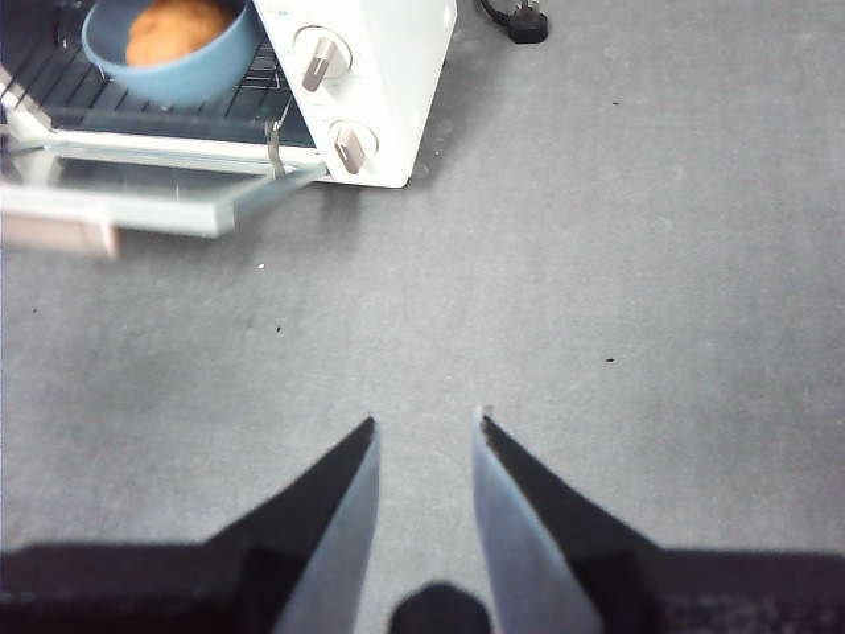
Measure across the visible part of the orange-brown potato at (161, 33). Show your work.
Physical span ≈ 6.7 cm
Opposite edges: (128, 33), (221, 33)
Apparent span = 221 - 128 = 93 px
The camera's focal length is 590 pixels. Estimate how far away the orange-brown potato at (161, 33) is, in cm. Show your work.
Distance = focal length × physical span / apparent span = 590 × 6.7 / 93 = 42.5 cm
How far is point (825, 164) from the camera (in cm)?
46.3
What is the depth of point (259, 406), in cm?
43.0
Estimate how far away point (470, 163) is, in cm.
51.0
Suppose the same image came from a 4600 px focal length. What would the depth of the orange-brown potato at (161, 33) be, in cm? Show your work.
Distance = focal length × physical span / apparent span = 4600 × 6.7 / 93 = 331.4 cm
